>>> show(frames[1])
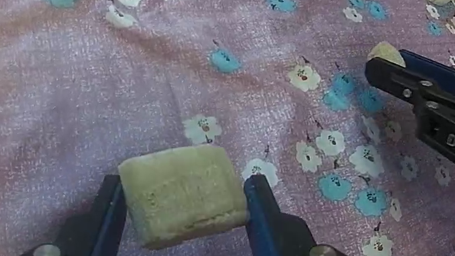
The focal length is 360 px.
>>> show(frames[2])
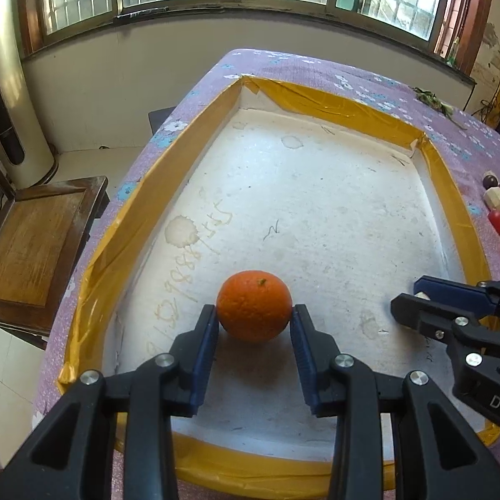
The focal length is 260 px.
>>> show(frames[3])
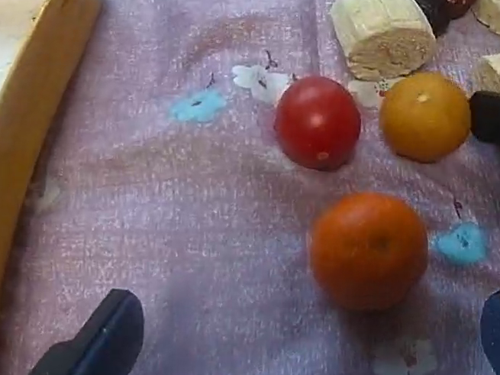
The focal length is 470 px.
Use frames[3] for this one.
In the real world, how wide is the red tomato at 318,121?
3.0cm.
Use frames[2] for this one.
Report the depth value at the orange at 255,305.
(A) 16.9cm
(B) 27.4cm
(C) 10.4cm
(C) 10.4cm
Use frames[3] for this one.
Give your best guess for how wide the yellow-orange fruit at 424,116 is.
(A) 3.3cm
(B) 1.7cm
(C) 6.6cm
(A) 3.3cm
